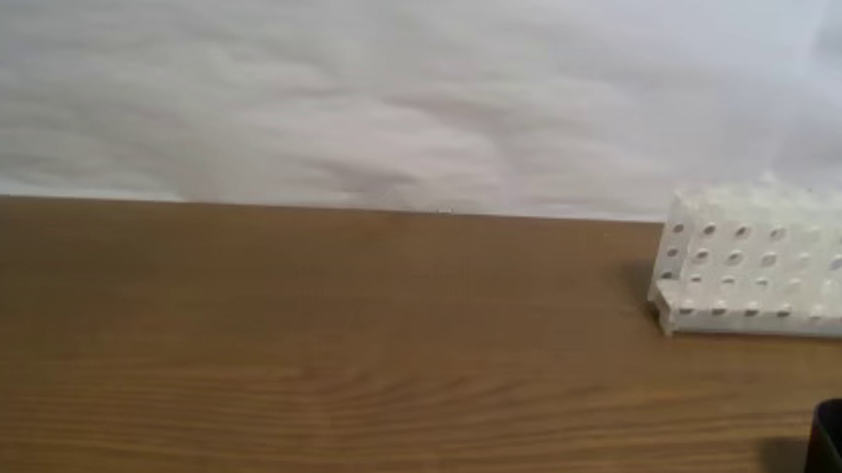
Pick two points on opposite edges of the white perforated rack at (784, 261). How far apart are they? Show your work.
Actual size ≈ 9.8 cm
Opposite edges: (810, 333), (816, 193)
Size in the image = √((816 - 810)² + (333 - 193)²) = 140 px
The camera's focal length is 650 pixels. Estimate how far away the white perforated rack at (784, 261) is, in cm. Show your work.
Distance from the camera = focal length × actual size / size in the image = 650 × 9.8 / 140 = 45.5 cm
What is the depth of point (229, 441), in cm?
35.9
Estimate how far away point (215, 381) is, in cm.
40.6
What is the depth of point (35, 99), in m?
0.62
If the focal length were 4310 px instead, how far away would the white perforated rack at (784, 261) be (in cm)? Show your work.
Distance from the camera = focal length × actual size / size in the image = 4310 × 9.8 / 140 = 301.7 cm
